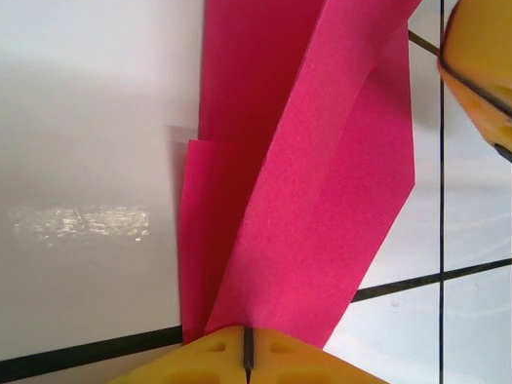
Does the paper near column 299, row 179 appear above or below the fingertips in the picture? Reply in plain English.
In the picture, the paper near column 299, row 179 is above the fingertips.
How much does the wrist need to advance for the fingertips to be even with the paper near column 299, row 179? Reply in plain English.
In the gripper's forward direction, the gap from the tips to the paper near column 299, row 179 measures 21 millimeters.
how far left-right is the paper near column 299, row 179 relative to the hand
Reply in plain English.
With respect to the gripper tips, the lateral displacement of the paper near column 299, row 179 is 13 millimeters right.
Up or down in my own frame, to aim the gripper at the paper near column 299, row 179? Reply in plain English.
In the gripper's frame, pointing straight at the paper near column 299, row 179 requires the gripper to move up.
